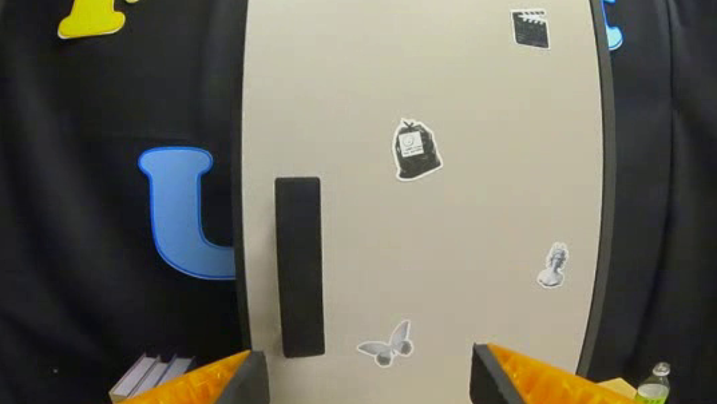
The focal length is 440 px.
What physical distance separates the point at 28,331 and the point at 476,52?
111.4cm

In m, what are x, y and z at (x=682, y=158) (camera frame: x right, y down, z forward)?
(0.927, -0.123, 1.002)

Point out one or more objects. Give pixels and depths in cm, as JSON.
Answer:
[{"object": "dark vertical handle", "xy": [300, 266], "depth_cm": 34.4}, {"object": "small bottle", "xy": [654, 384], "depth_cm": 58.1}, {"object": "shoe cabinet door", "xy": [426, 193], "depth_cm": 37.4}]

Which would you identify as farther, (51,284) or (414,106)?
(51,284)

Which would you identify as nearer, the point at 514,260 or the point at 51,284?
the point at 514,260

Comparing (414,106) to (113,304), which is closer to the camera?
(414,106)

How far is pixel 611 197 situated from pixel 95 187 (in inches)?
36.02

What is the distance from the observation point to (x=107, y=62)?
78.4cm

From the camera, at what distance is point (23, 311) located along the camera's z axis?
0.779 m

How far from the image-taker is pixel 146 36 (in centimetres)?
78.9

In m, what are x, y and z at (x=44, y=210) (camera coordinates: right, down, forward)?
(-0.692, 0.037, 0.791)

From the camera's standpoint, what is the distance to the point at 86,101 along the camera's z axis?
2.581ft

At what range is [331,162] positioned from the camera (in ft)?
1.152

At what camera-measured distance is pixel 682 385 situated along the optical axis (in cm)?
93.6

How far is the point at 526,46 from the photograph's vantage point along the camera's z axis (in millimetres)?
381

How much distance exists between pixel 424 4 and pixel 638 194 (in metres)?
0.999

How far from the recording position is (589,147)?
0.403 metres

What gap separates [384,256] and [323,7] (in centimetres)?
24.9
